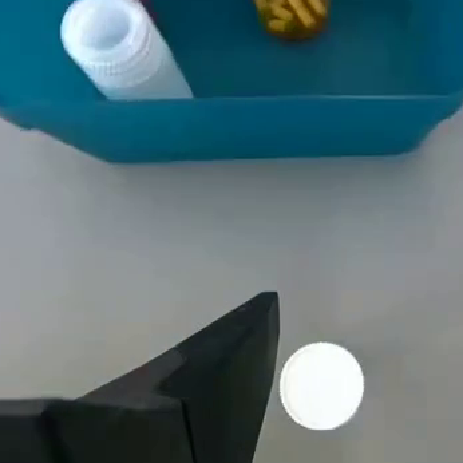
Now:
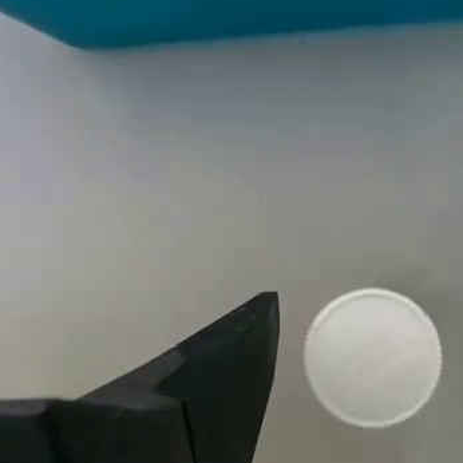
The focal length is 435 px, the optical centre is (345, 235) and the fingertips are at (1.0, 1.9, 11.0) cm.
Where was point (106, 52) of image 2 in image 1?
[130, 167]
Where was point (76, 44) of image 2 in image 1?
[110, 159]
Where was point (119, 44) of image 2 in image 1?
[145, 160]
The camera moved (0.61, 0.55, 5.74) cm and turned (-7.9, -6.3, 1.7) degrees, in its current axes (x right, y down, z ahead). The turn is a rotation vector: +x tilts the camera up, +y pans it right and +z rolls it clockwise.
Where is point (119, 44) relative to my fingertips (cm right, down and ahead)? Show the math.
Match in image 1: (145, 160)
Lens distortion: small
With the camera's turn undone = (145, 160) rotated by (7.9, 6.3, -1.7) degrees = (192, 106)
Parallax in x = 192 - 119 = 73 px
Pixels from centre = 192 - 345 = -153 px
Depth = (focal length * move right - pixels from centre * move ahead) / parallax = (435 * 0.61 - (-153) * 5.74) / 73 = (265.35 - (-878.22)) / 73 = 1143.57 / 73 = 15.7 cm
Right of the camera = (x - centre x) * depth / focal length = (119 - 345) * 15.7 / 435 = -8.2 cm
Down from the camera = (y - centre y) * depth / focal length = (44 - 235) * 15.7 / 435 = -6.9 cm
Offset = (right, down, depth) - fingertips = (-8.2, -6.9, 15.7) - (1.0, 1.9, 11.0) = (-9.2, -8.8, 4.7) cm
Would the fingertips close on that exact spot? no
